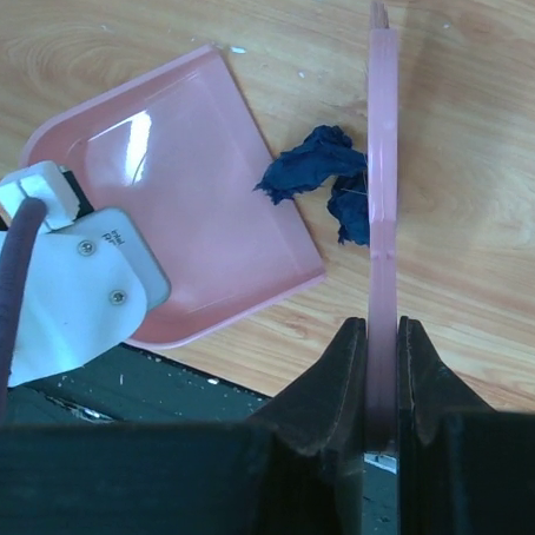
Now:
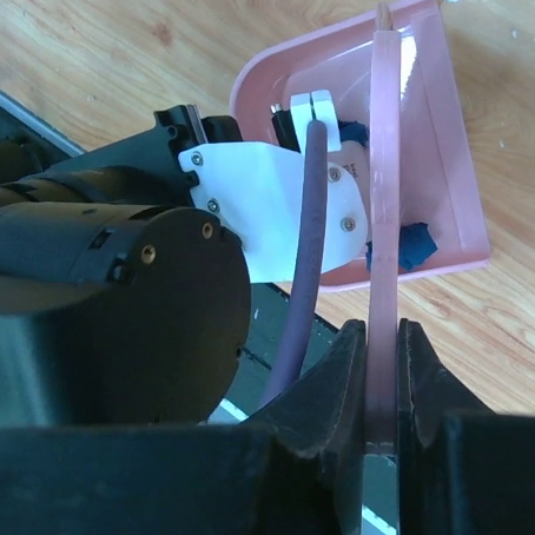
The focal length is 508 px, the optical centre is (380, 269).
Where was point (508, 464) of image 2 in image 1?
on the gripper
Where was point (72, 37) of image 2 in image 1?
out of view
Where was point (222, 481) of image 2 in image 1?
on the gripper
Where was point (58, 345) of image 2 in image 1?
moved
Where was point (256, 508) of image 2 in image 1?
on the gripper
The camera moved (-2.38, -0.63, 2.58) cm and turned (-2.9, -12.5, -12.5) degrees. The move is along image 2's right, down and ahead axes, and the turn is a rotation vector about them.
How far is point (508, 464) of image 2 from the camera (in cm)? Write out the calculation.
Same point in image 1: it moves with the camera, so can't triangulate
Depth ~ 3.2 cm
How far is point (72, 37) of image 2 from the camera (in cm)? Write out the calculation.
Same point in image 1: out of view, so can't triangulate
Depth ~ 36.9 cm
